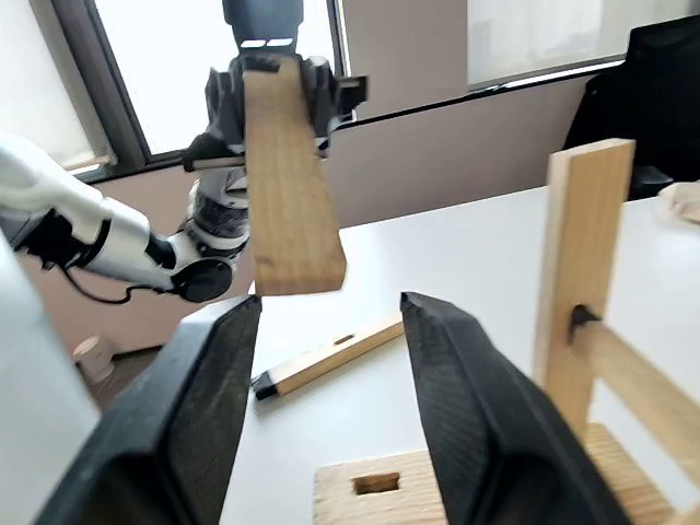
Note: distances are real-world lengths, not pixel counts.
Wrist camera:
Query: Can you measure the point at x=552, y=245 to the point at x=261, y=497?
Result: About 11.7 in apart.
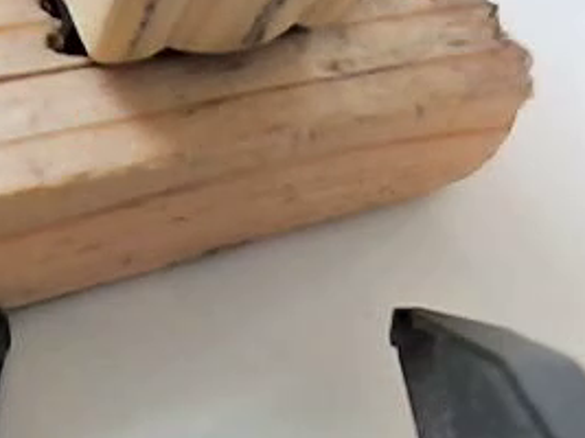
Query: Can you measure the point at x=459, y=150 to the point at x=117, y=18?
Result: About 2.5 in apart.
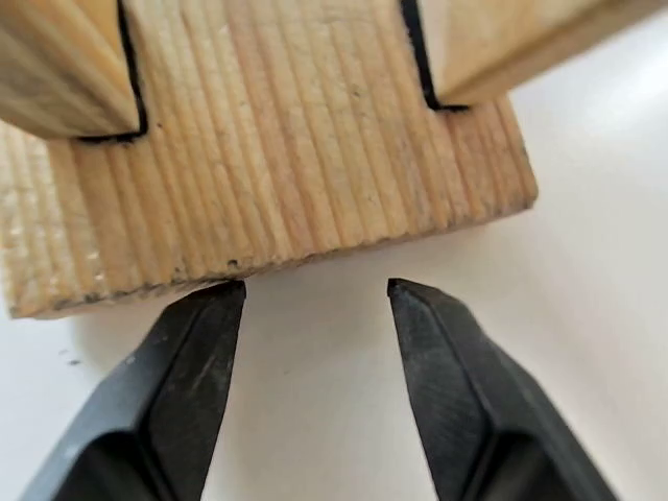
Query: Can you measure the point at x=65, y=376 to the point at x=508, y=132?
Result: About 5.9 in apart.
